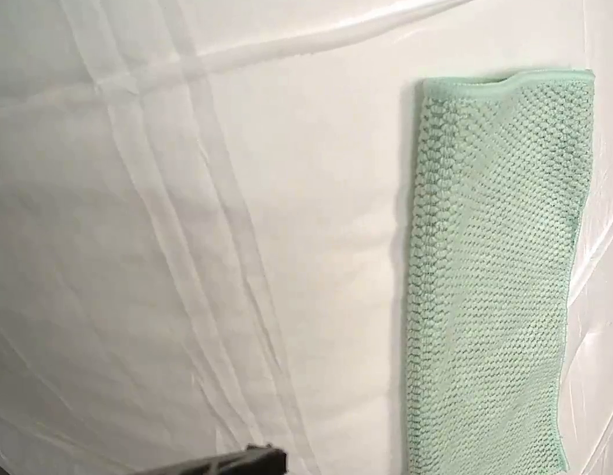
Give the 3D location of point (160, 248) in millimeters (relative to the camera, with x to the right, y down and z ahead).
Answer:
(-49, 4, 202)

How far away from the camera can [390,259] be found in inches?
8.90

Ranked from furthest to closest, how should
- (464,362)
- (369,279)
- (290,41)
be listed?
(464,362) → (369,279) → (290,41)

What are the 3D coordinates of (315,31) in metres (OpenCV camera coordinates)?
(0.002, -0.065, 0.188)

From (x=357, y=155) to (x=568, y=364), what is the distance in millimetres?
305

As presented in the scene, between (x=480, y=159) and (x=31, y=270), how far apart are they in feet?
0.58

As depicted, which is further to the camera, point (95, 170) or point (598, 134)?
point (598, 134)

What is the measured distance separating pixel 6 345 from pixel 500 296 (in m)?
0.24

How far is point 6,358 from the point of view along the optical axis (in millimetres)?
290

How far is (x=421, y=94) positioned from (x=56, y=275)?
15.0cm

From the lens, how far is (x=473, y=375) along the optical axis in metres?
0.27

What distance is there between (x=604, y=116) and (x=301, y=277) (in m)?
0.27

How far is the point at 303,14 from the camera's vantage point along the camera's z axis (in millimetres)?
184

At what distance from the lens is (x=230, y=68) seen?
178mm

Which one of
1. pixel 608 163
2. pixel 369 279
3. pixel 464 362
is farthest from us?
pixel 608 163

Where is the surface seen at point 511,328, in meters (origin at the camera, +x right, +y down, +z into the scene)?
(0.106, 0.047, 0.286)

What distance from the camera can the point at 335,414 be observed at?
0.24 meters

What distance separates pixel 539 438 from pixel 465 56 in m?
0.25

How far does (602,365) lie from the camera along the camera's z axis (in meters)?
0.48

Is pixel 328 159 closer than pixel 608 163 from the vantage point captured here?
Yes

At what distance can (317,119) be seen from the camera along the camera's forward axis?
0.19m

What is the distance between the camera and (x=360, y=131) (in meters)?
0.20
